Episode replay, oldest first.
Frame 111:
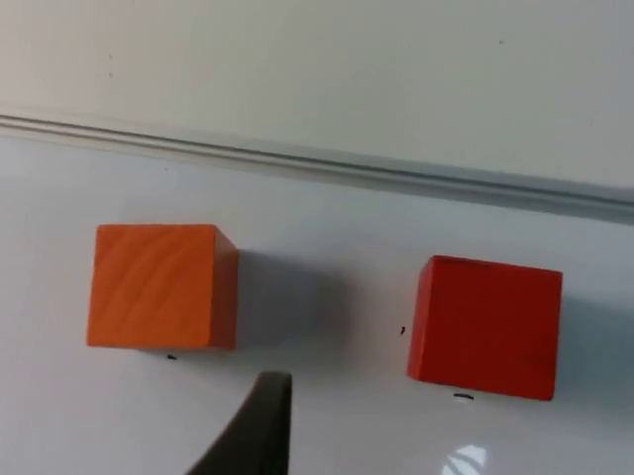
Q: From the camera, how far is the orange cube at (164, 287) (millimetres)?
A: 244 millimetres.
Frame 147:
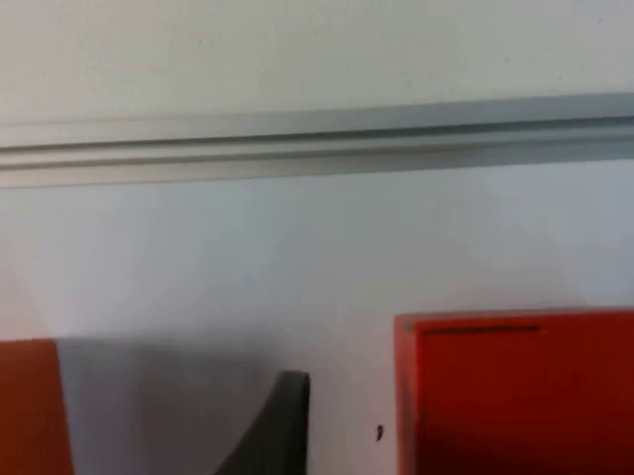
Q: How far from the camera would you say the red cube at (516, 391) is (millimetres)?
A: 108 millimetres.
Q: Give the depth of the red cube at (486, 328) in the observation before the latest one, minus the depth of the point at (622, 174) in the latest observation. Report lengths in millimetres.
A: 76 millimetres.
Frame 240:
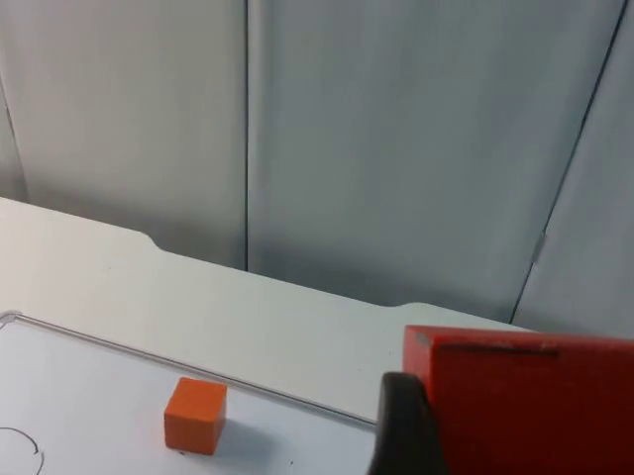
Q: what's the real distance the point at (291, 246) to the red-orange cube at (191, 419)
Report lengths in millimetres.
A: 370 millimetres.
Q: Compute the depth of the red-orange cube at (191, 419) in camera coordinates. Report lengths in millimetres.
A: 568 millimetres.
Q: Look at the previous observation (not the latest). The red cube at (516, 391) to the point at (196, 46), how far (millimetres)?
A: 126 millimetres.
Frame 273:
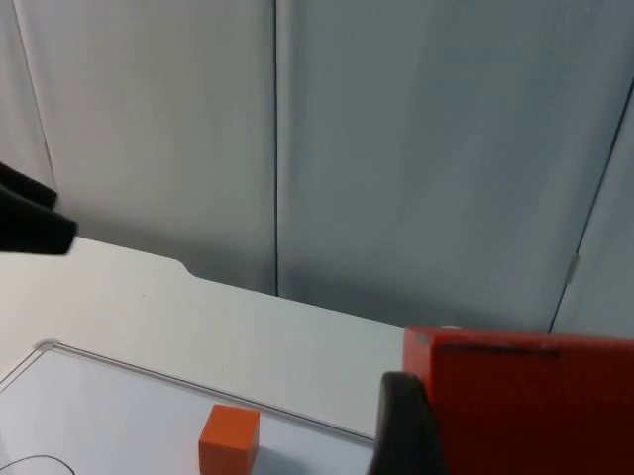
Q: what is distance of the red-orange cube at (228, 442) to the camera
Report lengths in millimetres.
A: 575 millimetres.
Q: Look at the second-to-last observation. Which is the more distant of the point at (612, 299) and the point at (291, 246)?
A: The point at (291, 246).
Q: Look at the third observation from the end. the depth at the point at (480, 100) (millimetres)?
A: 162 millimetres.
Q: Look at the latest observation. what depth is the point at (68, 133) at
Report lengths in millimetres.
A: 936 millimetres.
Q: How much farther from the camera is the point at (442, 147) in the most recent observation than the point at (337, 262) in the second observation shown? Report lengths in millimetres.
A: 564 millimetres.
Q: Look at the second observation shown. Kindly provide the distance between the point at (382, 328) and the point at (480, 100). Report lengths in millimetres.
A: 66 millimetres.
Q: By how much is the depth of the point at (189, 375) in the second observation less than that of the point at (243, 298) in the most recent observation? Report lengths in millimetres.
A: 697 millimetres.
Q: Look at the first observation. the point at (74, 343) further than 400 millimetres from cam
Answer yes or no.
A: No.
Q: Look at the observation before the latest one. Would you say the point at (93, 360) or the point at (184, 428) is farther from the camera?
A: The point at (93, 360).
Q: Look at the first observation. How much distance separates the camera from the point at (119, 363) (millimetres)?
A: 293 millimetres.
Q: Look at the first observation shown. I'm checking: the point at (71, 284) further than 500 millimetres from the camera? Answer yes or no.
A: No.
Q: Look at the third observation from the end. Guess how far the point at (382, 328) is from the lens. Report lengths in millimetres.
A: 157 millimetres.
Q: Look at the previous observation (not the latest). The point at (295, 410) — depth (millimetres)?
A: 652 millimetres.
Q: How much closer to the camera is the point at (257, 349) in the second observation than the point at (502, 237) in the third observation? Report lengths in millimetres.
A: 612 millimetres.
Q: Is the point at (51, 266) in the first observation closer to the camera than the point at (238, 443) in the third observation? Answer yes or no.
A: Yes.
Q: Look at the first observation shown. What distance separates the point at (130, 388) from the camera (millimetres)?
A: 290 millimetres.
